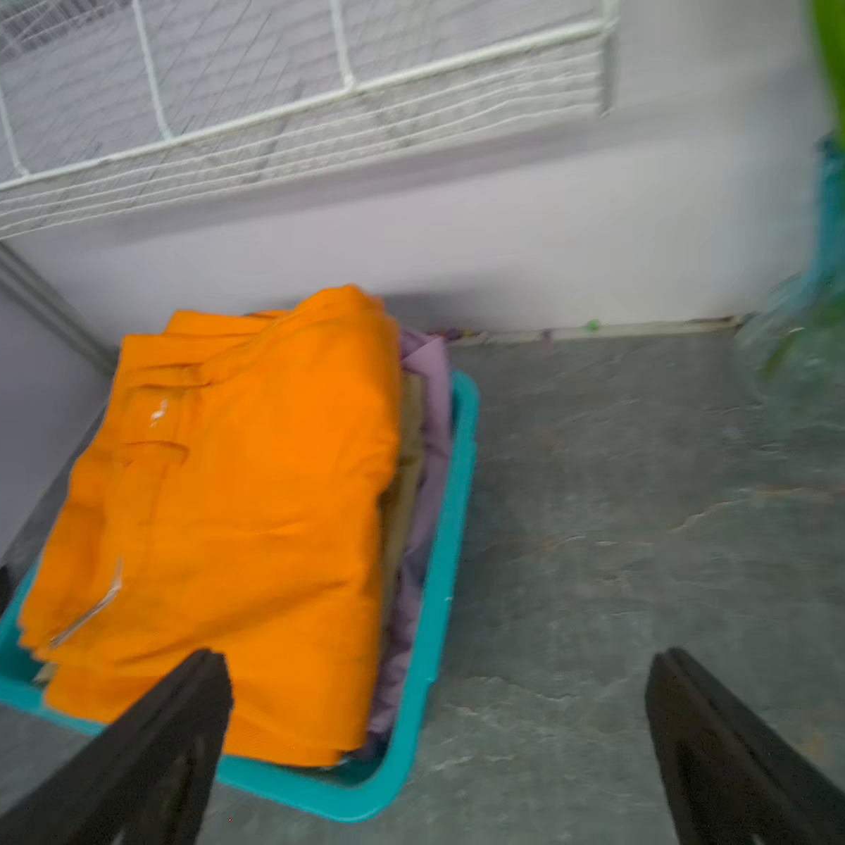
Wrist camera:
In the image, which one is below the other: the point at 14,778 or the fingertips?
the point at 14,778
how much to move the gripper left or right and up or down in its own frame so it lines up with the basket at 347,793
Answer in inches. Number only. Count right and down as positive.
[-1.6, 6.7]
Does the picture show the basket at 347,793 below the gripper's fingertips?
yes
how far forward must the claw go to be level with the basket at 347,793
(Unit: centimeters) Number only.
6.9
